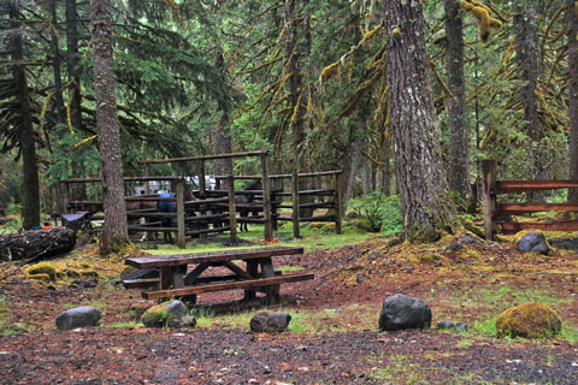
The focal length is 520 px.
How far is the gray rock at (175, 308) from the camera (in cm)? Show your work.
Edge pixels: (166, 309), (187, 309)
Actual size ≈ 24.8 cm
Size in the image = 187 − 166 = 21 px
Distance from the camera = focal length × actual size ÷ size in the image = 520 × 24.8 ÷ 21 = 614.1 cm
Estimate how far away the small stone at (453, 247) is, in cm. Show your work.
Edge pixels: (445, 249), (462, 245)
Actual size ≈ 29.3 cm
Size in the image = √((462 − 445)² + (249 − 245)²) = 17 px
Distance from the camera = focal length × actual size ÷ size in the image = 520 × 29.3 ÷ 17 = 896.2 cm
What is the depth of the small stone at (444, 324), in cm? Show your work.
Edge pixels: (435, 326), (454, 323)
Actual size ≈ 19.2 cm
Size in the image = √((454 − 435)² + (326 − 323)²) = 19 px
Distance from the camera = focal length × actual size ÷ size in the image = 520 × 19.2 ÷ 19 = 525.5 cm
